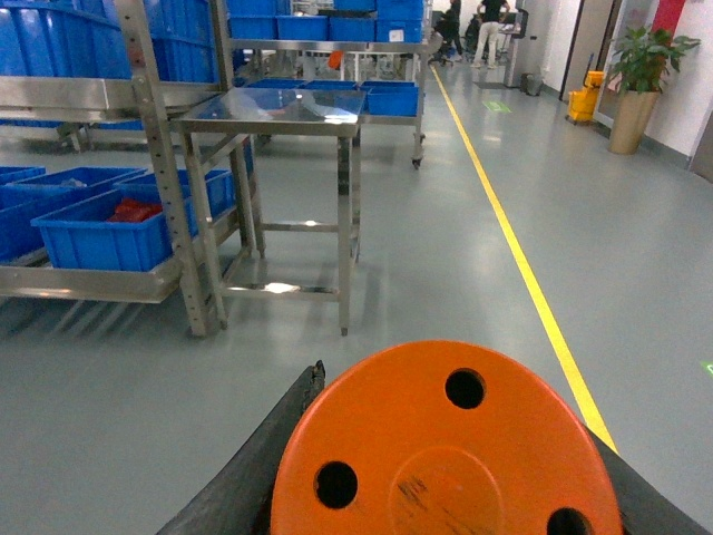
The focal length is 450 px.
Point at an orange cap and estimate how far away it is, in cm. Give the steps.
Position in the image: (446, 446)
Edge pixels: (290, 437), (591, 437)
Span in the image = 591 - 290 = 301 px
Real span ~ 4.6 cm
Distance from the camera = focal length * real span / span in the image = 450 * 4.6 / 301 = 6.9 cm
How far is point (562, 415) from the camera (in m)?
0.067
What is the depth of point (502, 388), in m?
0.066
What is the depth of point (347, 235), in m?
1.479
